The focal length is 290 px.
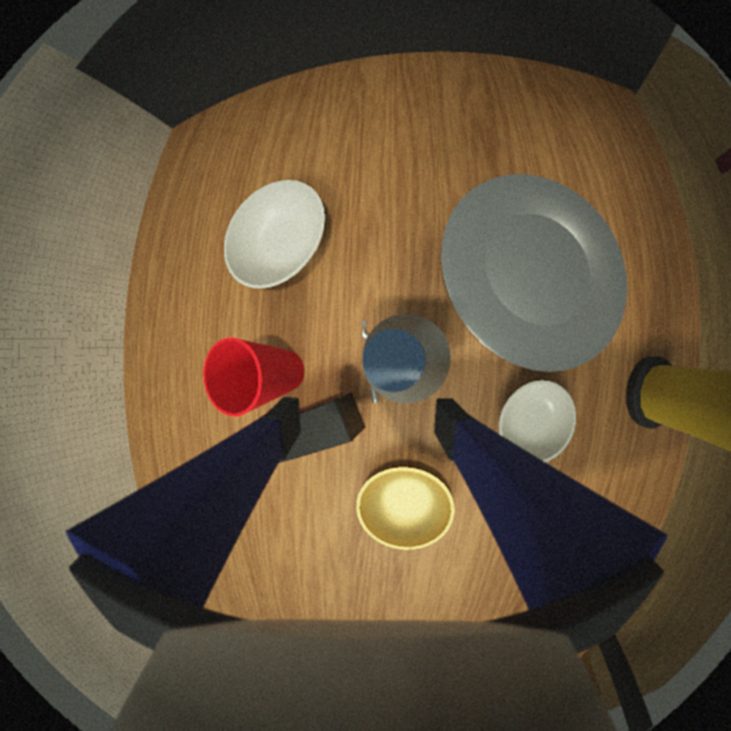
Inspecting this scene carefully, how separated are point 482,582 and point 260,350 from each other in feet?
1.362

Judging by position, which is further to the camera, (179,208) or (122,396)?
(122,396)

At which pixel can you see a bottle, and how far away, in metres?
(406,358), 0.133 metres

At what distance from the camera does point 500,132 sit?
0.881 feet

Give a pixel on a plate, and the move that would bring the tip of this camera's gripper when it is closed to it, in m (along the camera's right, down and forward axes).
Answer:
[534,272], offset (0.188, -0.130, 0.128)

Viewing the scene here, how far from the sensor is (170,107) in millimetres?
350

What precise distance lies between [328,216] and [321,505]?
37.9 centimetres

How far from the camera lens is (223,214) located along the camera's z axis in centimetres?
37.4

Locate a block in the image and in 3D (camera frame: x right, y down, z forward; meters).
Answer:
(326, 427), at (-0.038, 0.062, 0.280)

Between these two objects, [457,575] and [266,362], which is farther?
[457,575]

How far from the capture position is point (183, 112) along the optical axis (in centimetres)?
38.2

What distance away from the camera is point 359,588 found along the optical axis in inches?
13.57

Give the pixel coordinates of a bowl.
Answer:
[405, 508]

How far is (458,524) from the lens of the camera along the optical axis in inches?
12.11

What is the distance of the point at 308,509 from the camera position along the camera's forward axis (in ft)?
1.169

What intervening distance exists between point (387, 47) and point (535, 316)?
52.0cm

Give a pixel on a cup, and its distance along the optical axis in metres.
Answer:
(240, 375), 0.305 metres

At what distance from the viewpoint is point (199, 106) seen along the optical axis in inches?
14.84

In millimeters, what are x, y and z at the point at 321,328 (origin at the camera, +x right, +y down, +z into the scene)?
(-52, -44, 339)

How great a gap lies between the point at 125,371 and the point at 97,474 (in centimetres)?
22.9

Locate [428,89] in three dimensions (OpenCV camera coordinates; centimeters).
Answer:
(9.6, -41.9, 28.6)

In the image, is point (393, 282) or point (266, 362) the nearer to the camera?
point (266, 362)
